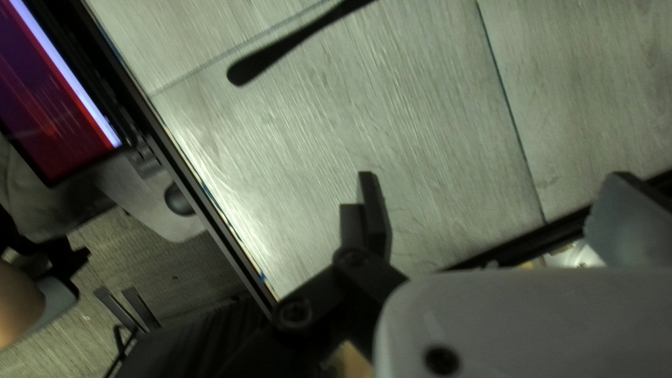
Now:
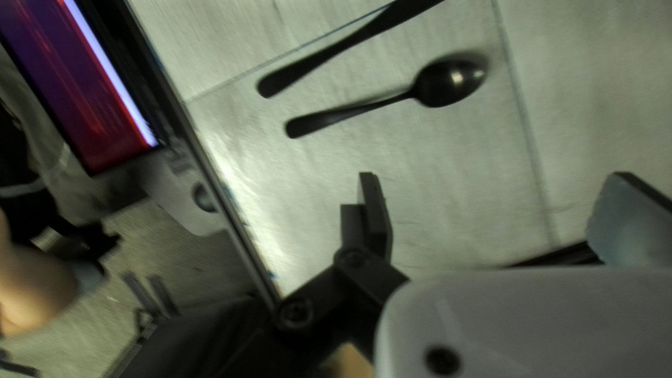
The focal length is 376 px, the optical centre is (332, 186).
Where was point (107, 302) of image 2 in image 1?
[82, 322]
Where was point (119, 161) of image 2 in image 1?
[80, 167]
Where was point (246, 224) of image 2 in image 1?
[229, 224]
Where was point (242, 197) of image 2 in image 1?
[219, 195]
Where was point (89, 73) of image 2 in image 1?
[38, 71]
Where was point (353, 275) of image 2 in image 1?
on the gripper
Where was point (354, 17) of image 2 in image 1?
out of view
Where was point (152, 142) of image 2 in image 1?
[116, 143]
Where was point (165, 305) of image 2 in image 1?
[142, 319]
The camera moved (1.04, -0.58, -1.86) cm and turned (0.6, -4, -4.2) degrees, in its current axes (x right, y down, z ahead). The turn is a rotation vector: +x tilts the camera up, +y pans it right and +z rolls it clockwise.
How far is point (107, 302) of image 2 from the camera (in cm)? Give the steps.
In image 1: (82, 322)
Lens distortion: small
With the camera's turn undone = (82, 322) rotated by (-0.6, 4, 4.2) degrees = (109, 303)
Shift in x = 109 − 107 = 2 px, too small to triangulate
Depth ≈ 163.9 cm
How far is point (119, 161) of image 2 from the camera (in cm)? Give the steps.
In image 1: (80, 167)
Lens distortion: small
With the camera's turn undone = (80, 167) rotated by (-0.6, 4, 4.2) degrees = (118, 155)
Shift in y = 155 − 161 = -6 px, too small to triangulate
Depth ≈ 43.5 cm
